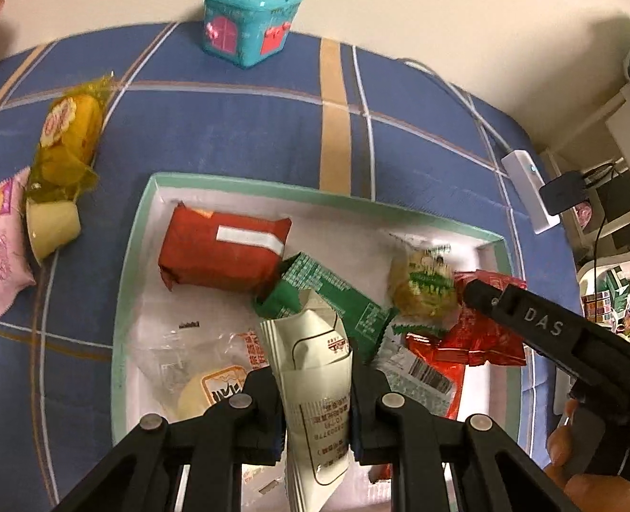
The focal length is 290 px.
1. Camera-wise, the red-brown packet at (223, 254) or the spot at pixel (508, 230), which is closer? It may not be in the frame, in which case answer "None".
red-brown packet at (223, 254)
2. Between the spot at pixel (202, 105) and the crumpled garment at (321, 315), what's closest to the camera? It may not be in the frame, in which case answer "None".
None
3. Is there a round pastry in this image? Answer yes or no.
yes
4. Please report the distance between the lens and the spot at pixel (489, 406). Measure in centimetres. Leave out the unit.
20.5
